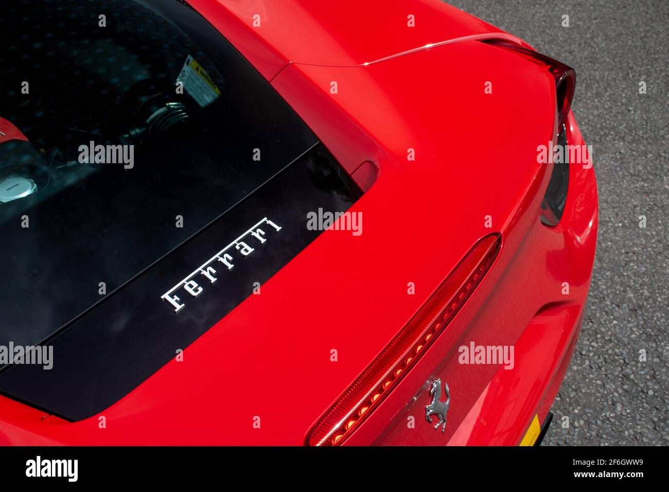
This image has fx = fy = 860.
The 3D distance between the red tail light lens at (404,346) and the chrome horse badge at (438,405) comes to 3.9 in.
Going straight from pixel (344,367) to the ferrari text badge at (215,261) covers 8.8 in.
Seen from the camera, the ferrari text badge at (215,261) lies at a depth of 42.1 in.
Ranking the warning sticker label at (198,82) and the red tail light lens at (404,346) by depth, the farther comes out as the warning sticker label.
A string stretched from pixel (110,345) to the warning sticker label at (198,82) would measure 16.1 in.
